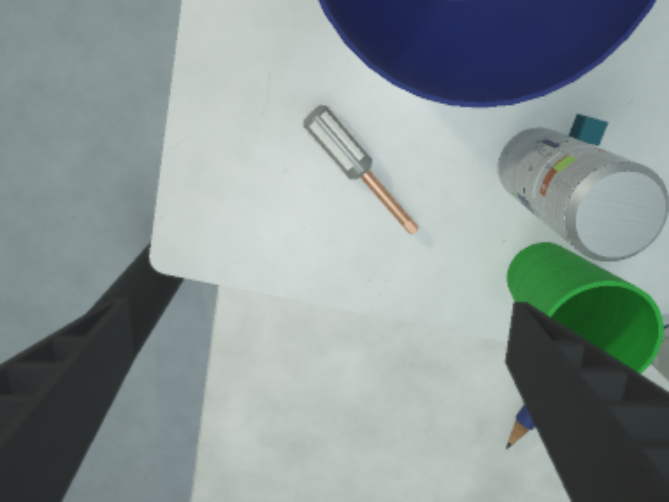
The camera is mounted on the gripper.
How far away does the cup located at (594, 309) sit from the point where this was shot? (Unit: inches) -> about 16.3 in
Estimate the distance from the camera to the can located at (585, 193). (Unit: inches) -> about 11.4 in
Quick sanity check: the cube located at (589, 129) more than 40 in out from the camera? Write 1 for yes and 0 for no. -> 0
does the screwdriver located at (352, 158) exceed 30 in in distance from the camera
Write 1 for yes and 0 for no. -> 0
